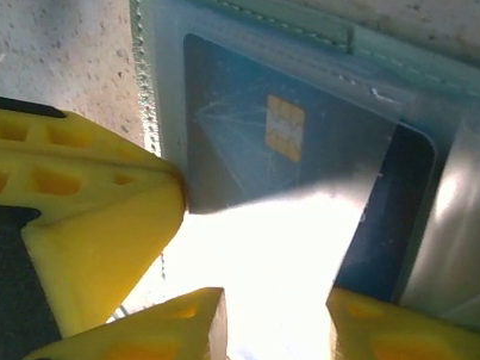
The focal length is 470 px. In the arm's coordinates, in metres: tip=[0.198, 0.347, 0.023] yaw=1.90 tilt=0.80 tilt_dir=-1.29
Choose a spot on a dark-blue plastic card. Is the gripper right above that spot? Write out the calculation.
Dark-blue plastic card: at (275, 144)
Where the gripper would land: (299, 289)
Offset right in the image ~ -0.006 m
Offset up in the image ~ 0.033 m
Image right, in the arm's axes = (cos(yaw), sin(yaw)) = (cos(1.90), sin(1.90)) = (-0.323, 0.946)
Image up, in the arm's axes = (-sin(yaw), cos(yaw)) = (-0.946, -0.323)
Move = offset right * image right + offset up * image up = -0.006 * (-0.323, 0.946) + 0.033 * (-0.946, -0.323) = (-0.029, -0.016) m
Target = tip + move = (0.198, 0.347) + (-0.029, -0.016) = (0.169, 0.331) m
Length of the move = sqrt((-0.029)**2 + (-0.016)**2) = 0.033 m
Lined up (within 0.02 m)? 0.033 >= 0.02, so no
